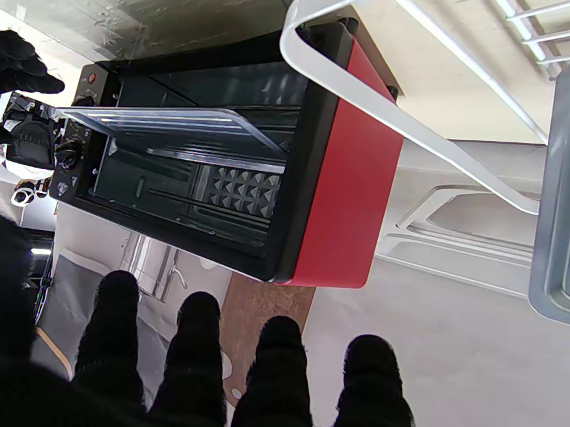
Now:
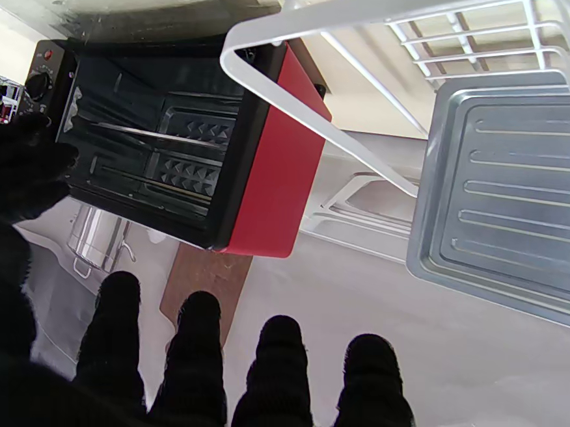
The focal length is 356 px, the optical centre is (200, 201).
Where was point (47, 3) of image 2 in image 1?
[89, 26]
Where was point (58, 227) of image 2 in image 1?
[110, 252]
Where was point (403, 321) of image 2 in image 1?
[511, 365]
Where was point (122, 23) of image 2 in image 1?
[166, 37]
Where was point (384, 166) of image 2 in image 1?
[490, 175]
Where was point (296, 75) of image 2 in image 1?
[366, 69]
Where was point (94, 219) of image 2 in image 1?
[143, 244]
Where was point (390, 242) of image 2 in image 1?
[488, 267]
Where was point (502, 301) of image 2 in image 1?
out of view
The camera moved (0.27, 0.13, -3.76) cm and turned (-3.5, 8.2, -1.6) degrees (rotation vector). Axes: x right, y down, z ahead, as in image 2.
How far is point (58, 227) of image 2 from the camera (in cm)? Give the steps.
Same point in image 1: (110, 252)
Lens distortion: small
With the camera's turn undone = (110, 252) rotated by (3.5, -8.2, 1.6) degrees = (53, 229)
Disparity in x = 53 − 58 = -5 px, too small to triangulate
Depth by eye ≈ 89.9 cm
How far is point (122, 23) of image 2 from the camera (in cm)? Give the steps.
Same point in image 1: (166, 37)
Lens distortion: small
With the camera's turn undone = (166, 37) rotated by (3.5, -8.2, 1.6) degrees = (117, 4)
Disparity in y = 4 − 23 = -19 px
Pixels from centre = 4 − 201 = -197 px
Depth = (focal length × move down − pixels from centre × move ahead) ÷ disparity = (356 × 0.13 − (-197) × (-3.76)) ÷ (-19) = (46.28 − 740.72) ÷ (-19) = -694.44 ÷ (-19) = 36.5 cm
